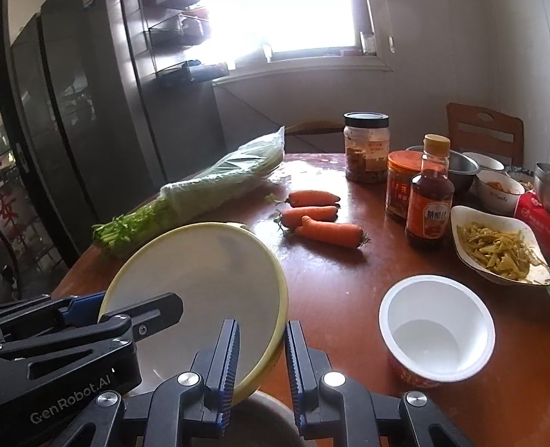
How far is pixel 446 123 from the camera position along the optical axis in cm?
111.5

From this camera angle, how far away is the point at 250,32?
1194mm

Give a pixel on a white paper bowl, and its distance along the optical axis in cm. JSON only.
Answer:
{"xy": [436, 330], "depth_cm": 21.8}

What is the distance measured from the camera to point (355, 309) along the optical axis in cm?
27.2

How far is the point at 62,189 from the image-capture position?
1.142 meters

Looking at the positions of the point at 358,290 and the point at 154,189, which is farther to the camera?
the point at 154,189

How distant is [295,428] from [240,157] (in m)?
0.494

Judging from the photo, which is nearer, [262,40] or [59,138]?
[59,138]

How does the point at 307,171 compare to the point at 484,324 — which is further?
the point at 307,171

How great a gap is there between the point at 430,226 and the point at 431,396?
21.9 cm

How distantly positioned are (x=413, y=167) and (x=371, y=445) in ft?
1.260

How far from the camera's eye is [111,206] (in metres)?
1.078

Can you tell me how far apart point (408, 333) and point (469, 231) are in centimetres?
22.1

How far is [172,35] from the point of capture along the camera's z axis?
2.861ft

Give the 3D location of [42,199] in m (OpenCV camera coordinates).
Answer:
(-1.459, -0.214, 1.226)

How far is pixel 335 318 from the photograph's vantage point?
266 millimetres

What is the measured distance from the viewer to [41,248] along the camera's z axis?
128.9 cm

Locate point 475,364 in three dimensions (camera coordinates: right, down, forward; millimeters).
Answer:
(155, 99, 140)
